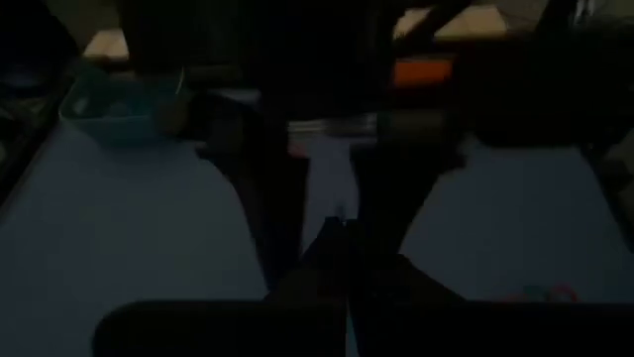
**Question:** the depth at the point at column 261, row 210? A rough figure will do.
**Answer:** Roughly 14 cm from the viewpoint.

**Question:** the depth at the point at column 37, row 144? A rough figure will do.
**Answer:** Roughly 46 cm from the viewpoint.

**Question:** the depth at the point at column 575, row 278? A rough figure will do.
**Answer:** Roughly 31 cm from the viewpoint.

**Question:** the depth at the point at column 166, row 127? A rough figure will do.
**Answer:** Roughly 15 cm from the viewpoint.

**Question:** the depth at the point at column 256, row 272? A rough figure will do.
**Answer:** Roughly 34 cm from the viewpoint.

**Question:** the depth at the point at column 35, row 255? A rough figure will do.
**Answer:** Roughly 37 cm from the viewpoint.

